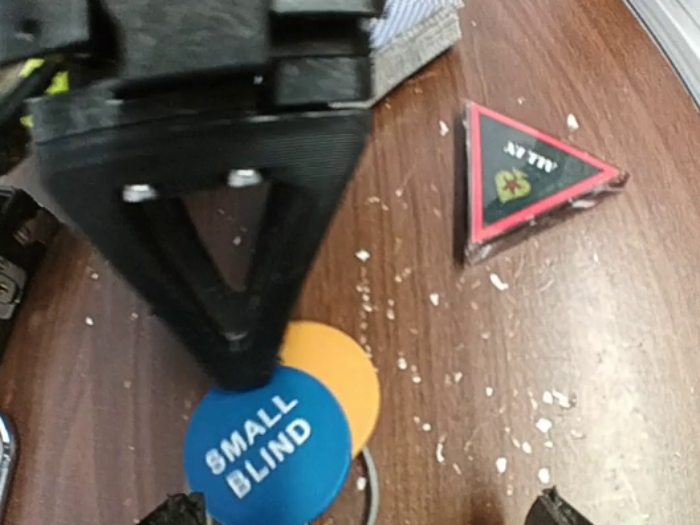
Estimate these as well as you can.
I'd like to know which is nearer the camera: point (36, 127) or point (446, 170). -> point (36, 127)
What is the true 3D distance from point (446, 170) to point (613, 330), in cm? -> 8.2 cm
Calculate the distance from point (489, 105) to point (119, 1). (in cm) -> 15.2 cm
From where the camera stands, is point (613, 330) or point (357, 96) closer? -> point (357, 96)
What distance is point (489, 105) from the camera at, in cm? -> 17.0 cm
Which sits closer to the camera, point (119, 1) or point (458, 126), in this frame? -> point (119, 1)
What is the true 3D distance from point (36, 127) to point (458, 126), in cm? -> 14.7 cm
